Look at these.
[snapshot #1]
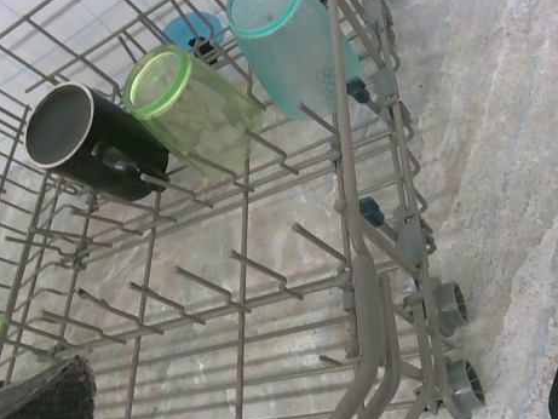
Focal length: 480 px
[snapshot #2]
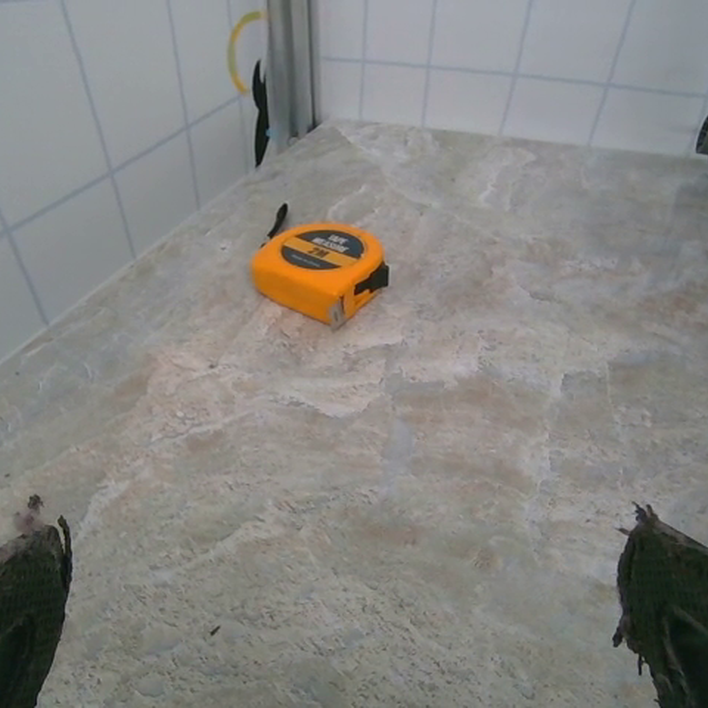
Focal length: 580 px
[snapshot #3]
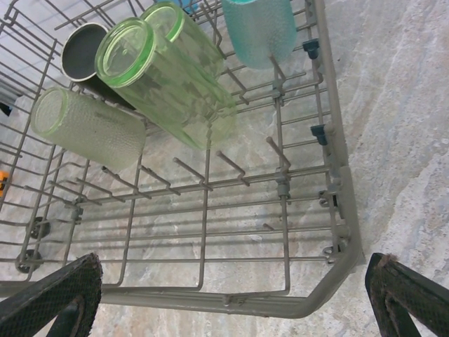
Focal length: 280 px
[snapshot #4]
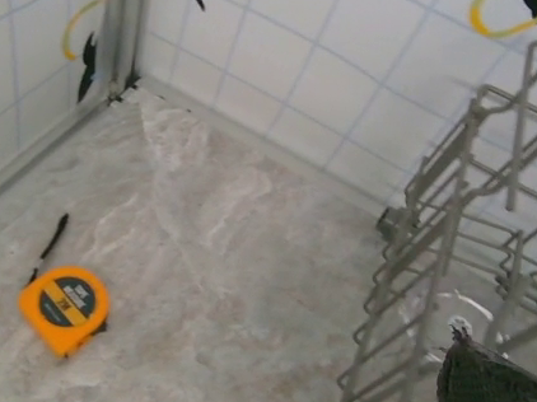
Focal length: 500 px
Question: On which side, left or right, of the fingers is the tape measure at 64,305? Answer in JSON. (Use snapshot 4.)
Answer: {"result": "left"}

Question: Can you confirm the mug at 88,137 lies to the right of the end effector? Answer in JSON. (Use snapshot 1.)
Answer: {"result": false}

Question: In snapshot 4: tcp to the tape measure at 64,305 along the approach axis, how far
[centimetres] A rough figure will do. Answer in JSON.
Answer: {"result_cm": 22}

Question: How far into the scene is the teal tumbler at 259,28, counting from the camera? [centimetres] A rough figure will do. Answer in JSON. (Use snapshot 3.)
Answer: {"result_cm": 27}

